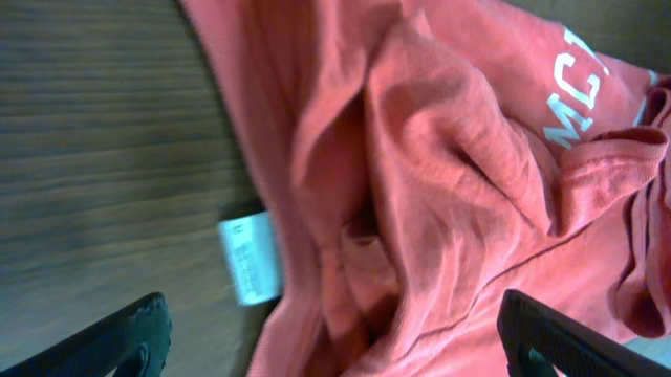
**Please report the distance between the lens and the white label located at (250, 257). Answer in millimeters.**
129 mm

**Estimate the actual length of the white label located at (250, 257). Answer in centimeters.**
3.4 cm

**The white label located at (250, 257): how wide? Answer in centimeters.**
1.8 cm

